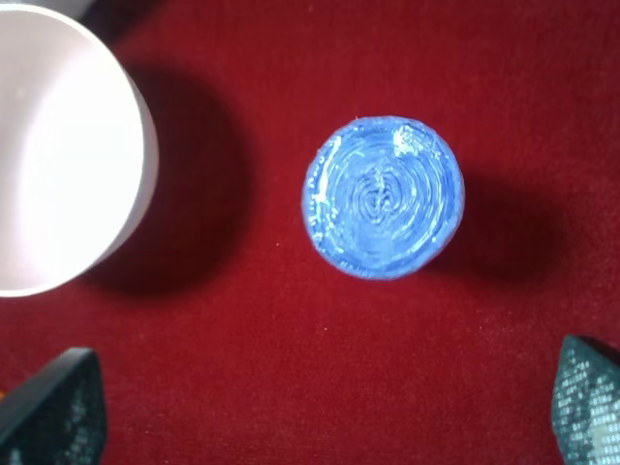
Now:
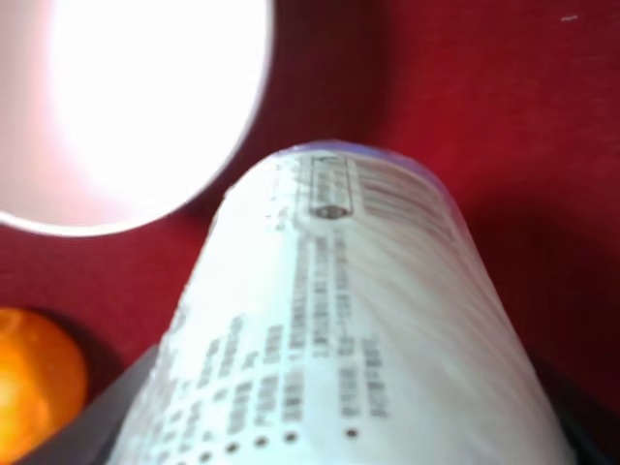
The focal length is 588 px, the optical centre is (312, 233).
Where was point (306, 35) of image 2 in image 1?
[190, 151]
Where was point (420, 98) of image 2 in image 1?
[272, 180]
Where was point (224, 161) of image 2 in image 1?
[120, 226]
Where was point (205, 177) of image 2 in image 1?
[109, 239]
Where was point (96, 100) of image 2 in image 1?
[49, 216]
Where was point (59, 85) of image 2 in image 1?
[23, 210]
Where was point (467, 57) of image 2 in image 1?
[297, 148]
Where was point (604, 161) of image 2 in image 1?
hidden
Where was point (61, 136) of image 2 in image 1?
[25, 244]
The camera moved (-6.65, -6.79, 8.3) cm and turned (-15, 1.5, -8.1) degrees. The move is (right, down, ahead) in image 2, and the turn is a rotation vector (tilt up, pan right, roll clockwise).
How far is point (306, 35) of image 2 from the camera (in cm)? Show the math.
Match in image 1: (190, 151)
Lens distortion: small
Without the rotation = (190, 151) rotated by (15, -1.5, 8.1) degrees = (189, -36)
Shift in x = 189 - 306 = -117 px
Pixels from centre = 189 - 312 = -123 px
Depth = (focal length · move right - pixels from centre · move ahead) / shift = (588 · (-6.65) - (-123) · 8.3) / (-117) = (-3910.2 - (-1020.9)) / (-117) = -2889.3 / (-117) = 24.7 cm
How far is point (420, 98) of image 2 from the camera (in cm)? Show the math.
Match in image 1: (272, 180)
Lens distortion: small
Without the rotation = (272, 180) rotated by (15, -1.5, 8.1) degrees = (273, 11)
Shift in x = 273 - 420 = -147 px
Pixels from centre = 273 - 312 = -39 px
Depth = (focal length · move right - pixels from centre · move ahead) / shift = (588 · (-6.65) - (-39) · 8.3) / (-147) = (-3910.2 - (-323.7)) / (-147) = -3586.5 / (-147) = 24.4 cm
